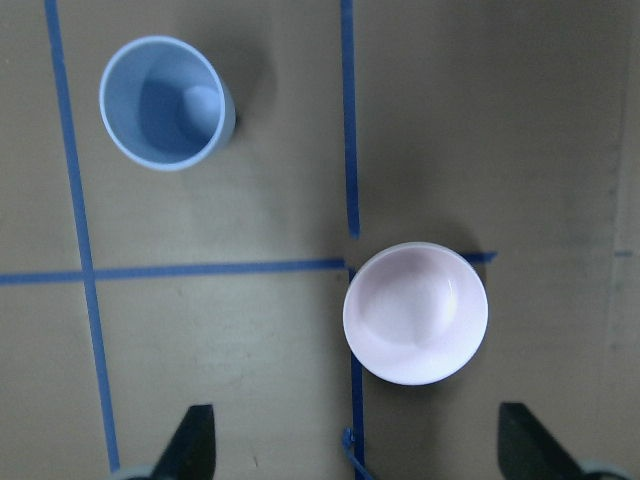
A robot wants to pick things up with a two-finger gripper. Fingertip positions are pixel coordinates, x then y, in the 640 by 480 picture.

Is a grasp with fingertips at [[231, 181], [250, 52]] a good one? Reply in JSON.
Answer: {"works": false, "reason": "slips"}

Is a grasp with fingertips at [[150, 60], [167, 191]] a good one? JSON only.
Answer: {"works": false, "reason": "finger_hits_object"}

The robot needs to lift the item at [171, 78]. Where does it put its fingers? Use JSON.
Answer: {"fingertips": [[161, 170], [189, 42]]}

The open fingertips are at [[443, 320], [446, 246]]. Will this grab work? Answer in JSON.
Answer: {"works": false, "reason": "too_narrow"}

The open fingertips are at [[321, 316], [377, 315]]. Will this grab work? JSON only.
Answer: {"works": true}

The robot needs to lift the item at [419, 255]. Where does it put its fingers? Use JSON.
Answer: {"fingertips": [[410, 303], [479, 264]]}

